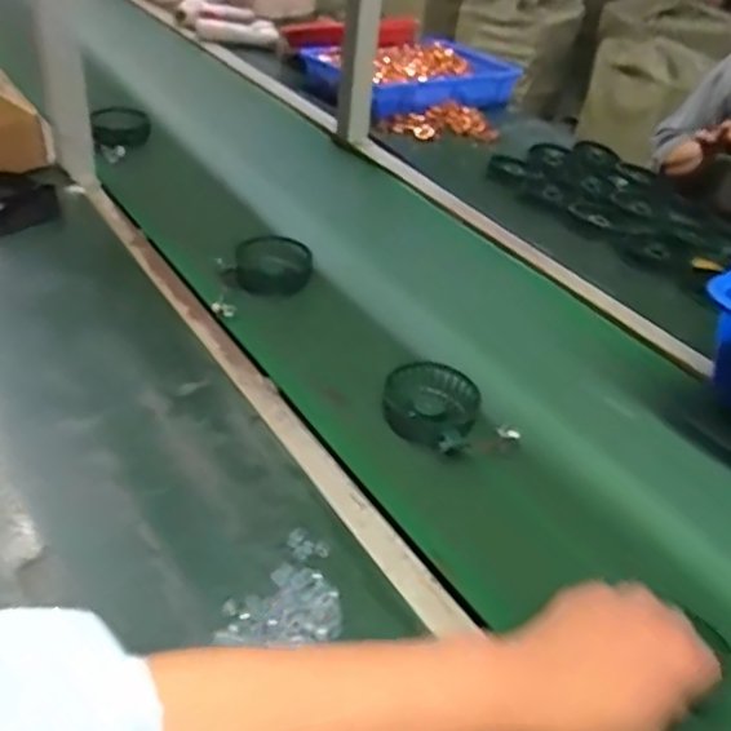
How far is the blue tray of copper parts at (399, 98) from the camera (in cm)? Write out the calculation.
Opposite edges: (304, 84), (522, 72)
Actual span ≈ 41.7 cm
Apparent span = √((522 - 304)² + (84 - 72)²) = 218 px
Focal length ≈ 730 px
Distance = focal length × actual span / apparent span = 730 × 41.7 / 218 = 139.6 cm
